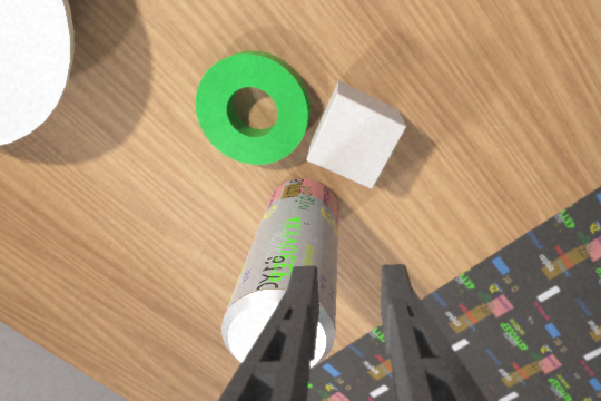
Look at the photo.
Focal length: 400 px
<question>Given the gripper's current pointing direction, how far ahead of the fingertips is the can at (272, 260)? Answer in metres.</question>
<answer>Roughly 0.083 m.</answer>
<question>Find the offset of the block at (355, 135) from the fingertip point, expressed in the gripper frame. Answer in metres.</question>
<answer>0.005 m right, then 0.012 m up, then 0.141 m forward.</answer>
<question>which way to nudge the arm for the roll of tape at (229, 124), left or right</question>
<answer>Left.</answer>
